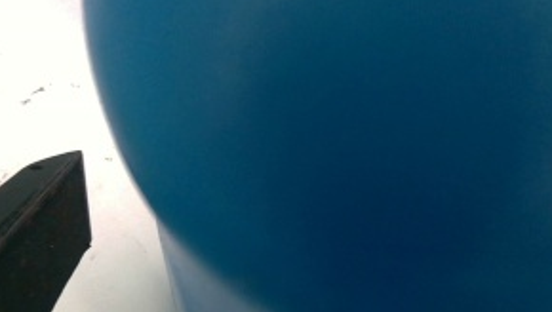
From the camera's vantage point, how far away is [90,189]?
193 mm

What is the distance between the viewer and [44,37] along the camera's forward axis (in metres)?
0.249

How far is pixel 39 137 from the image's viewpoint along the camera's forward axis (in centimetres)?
20.5

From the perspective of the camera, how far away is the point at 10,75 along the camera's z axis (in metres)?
0.227

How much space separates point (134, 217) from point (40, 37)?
0.148 m

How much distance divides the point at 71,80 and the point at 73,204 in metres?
0.175

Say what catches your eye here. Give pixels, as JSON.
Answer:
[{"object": "bottle", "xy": [396, 126]}]

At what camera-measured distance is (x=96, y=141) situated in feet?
0.686

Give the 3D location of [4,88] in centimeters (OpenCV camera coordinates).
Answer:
(-15.6, -3.9, 22.1)

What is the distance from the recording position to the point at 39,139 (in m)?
0.205

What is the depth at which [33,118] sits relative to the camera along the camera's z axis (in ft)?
0.694

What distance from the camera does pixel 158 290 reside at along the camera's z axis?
172 millimetres

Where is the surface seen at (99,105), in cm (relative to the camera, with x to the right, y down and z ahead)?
(-9.9, -2.9, 22.3)
